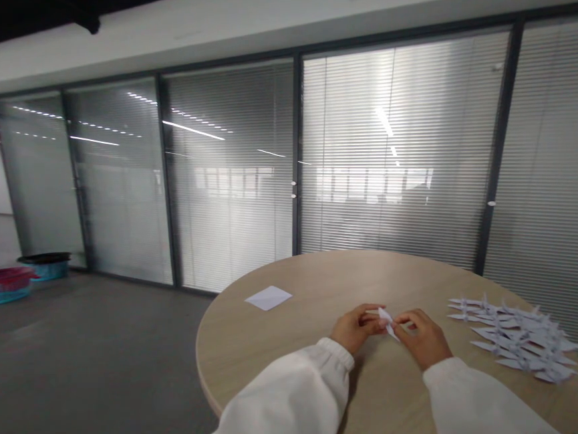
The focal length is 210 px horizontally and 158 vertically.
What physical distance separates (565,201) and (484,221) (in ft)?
1.353

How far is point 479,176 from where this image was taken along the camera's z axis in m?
0.876

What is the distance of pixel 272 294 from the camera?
63.1 centimetres

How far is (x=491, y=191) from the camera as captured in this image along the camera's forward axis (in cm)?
85.3

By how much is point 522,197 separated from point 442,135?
0.611 m

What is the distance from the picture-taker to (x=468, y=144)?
2.960ft

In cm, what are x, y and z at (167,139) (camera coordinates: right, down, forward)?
(-89.8, -79.3, 194.5)

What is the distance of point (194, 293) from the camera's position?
7.714ft

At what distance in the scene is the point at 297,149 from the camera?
4.360 feet

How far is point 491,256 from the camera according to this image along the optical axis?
0.907m

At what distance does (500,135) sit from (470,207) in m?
0.500

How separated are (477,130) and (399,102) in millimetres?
483

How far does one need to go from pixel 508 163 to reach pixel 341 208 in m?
0.939

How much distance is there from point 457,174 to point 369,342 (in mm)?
1174

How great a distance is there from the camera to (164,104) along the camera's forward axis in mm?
1915

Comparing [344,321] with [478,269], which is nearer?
[344,321]

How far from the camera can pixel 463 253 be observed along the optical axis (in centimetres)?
101.7

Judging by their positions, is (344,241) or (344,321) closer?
(344,321)

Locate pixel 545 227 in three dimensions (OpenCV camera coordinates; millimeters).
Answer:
(1269, 77, 777)

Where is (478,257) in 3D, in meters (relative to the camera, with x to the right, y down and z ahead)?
(1.009, 0.300, 0.945)
